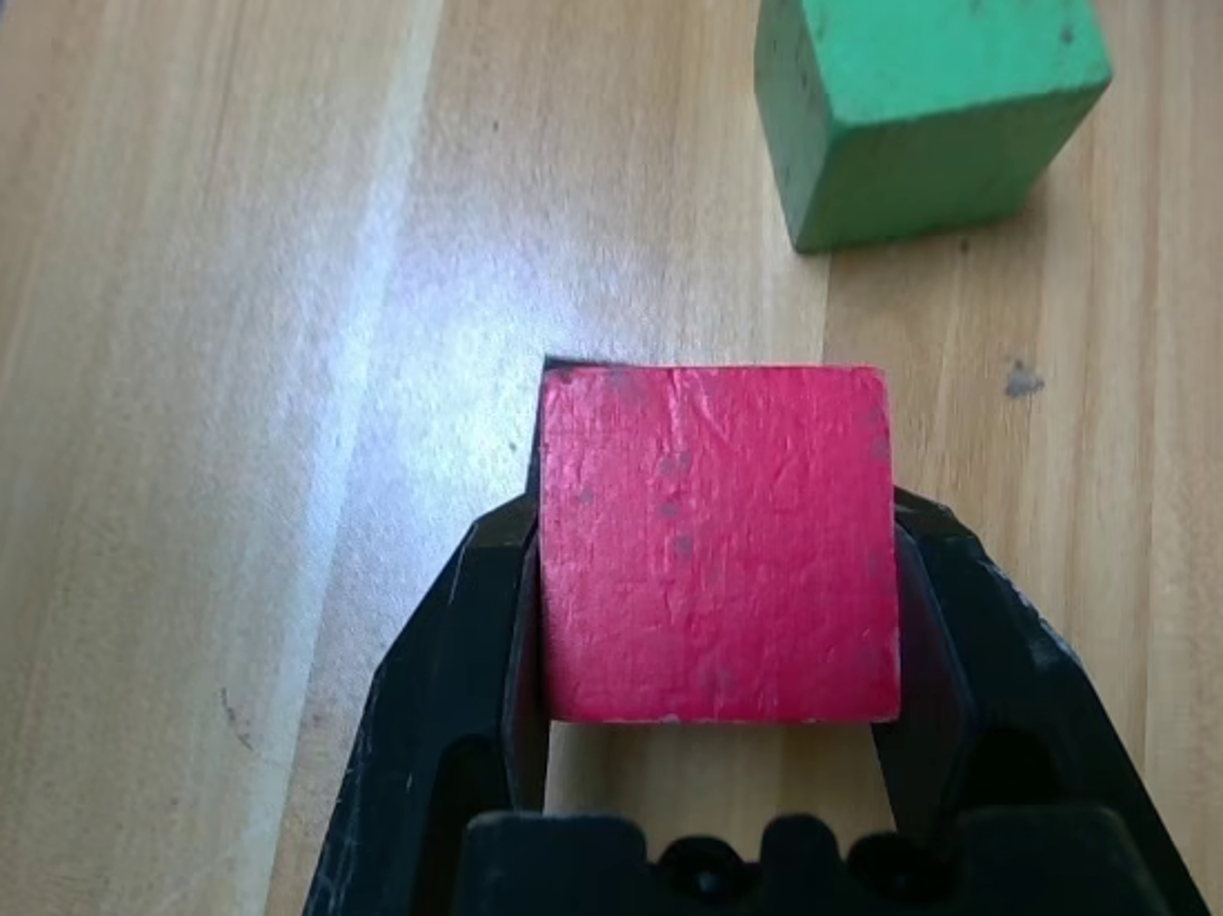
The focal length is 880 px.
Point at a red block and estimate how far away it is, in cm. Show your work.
Position in the image: (721, 563)
Edge pixels: (541, 544), (892, 544)
Apparent size = 892 - 541 = 351 px
Real size ≈ 4.1 cm
Depth = focal length * real size / apparent size = 880 * 4.1 / 351 = 10.3 cm
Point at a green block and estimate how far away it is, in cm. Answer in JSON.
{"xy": [923, 78], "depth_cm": 12.2}
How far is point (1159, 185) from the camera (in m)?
0.157
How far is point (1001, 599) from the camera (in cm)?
9.2
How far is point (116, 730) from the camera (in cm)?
14.5
